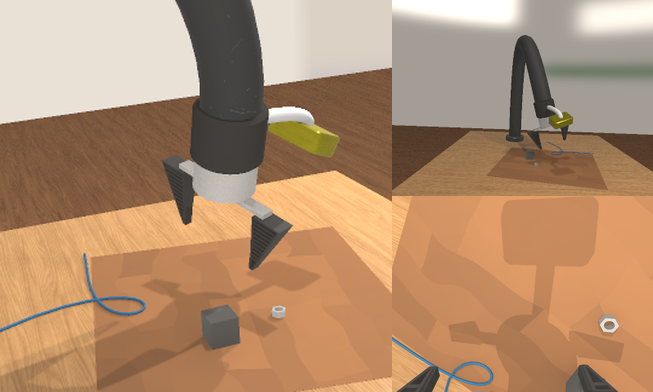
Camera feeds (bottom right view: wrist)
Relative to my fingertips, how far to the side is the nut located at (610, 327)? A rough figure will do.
Roughly 8 centimeters right for the nut located at (610, 327).
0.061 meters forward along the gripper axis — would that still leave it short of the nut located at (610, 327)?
No.
